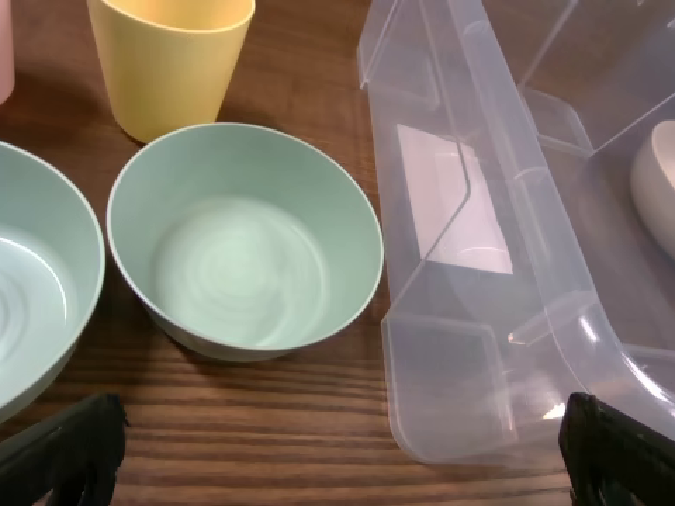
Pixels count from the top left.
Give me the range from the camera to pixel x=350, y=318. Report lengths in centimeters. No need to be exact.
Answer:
19 cm
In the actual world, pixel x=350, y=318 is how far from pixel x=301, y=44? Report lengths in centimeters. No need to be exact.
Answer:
26 cm
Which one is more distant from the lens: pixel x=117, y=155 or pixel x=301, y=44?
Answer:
pixel x=301, y=44
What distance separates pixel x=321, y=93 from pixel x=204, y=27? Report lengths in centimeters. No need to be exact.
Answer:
11 cm
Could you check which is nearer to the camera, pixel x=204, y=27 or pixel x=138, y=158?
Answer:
pixel x=138, y=158
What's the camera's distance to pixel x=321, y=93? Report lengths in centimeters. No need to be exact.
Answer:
34 cm
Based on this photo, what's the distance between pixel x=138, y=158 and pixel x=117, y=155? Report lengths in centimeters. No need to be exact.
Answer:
6 cm
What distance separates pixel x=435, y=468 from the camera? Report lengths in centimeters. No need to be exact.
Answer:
21 cm
